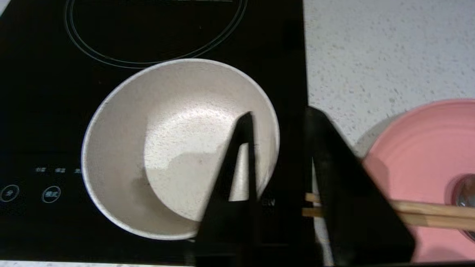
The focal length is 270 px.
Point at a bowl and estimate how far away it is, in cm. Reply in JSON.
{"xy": [180, 148], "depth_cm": 20.9}
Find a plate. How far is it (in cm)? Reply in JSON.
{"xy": [442, 164], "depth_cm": 20.3}
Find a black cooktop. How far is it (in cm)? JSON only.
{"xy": [62, 103], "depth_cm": 23.5}
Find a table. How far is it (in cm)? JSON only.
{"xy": [409, 41], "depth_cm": 26.8}
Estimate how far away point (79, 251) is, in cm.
18.0
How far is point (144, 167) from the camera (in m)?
0.20
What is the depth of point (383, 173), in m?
0.20
